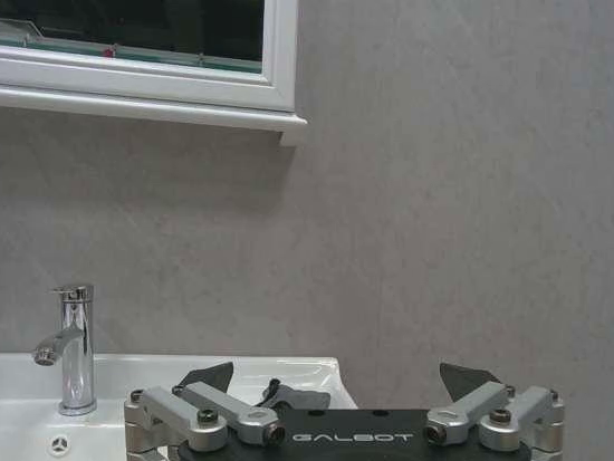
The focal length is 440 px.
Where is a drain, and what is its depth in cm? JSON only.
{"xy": [59, 445], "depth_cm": 57.9}
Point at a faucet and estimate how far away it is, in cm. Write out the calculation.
Pixel: (72, 345)
Edges: (62, 286), (64, 414)
Size in the image = √((64 − 62)² + (414 − 286)²) = 128 px
Physical size ≈ 18.9 cm
Depth = focal length × physical size / size in the image = 440 × 18.9 / 128 = 65.0 cm
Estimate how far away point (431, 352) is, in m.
0.80
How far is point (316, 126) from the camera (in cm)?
73.9
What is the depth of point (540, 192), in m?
0.81
